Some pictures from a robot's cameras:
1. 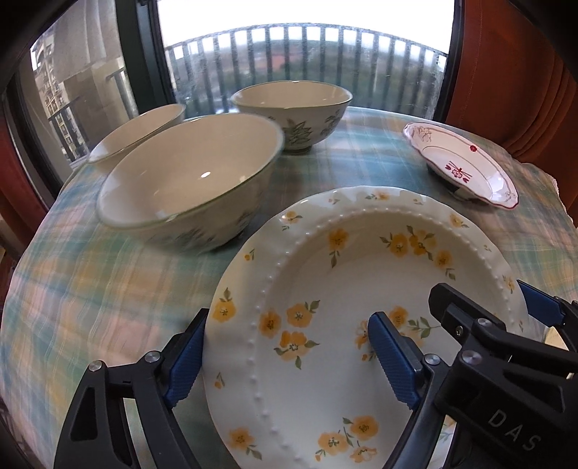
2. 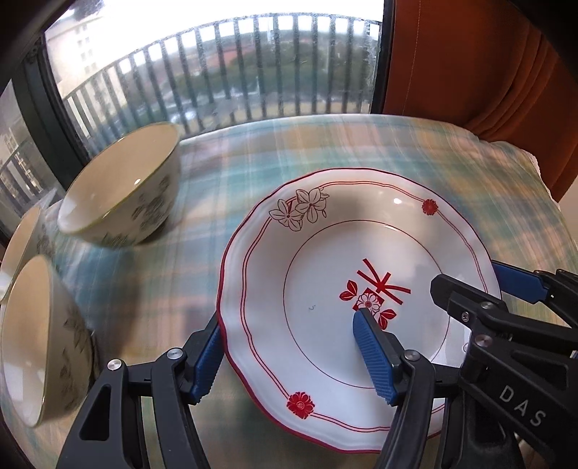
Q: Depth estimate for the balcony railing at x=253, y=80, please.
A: about 14 inches
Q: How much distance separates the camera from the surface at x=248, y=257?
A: about 5 inches
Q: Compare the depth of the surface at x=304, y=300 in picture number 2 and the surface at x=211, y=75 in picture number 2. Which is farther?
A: the surface at x=211, y=75 in picture number 2
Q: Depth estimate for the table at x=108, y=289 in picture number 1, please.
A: about 5 inches
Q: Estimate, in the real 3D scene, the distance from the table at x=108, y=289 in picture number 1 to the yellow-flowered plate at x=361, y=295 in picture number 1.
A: about 8 inches
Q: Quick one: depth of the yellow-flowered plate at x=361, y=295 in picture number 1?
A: about 5 inches
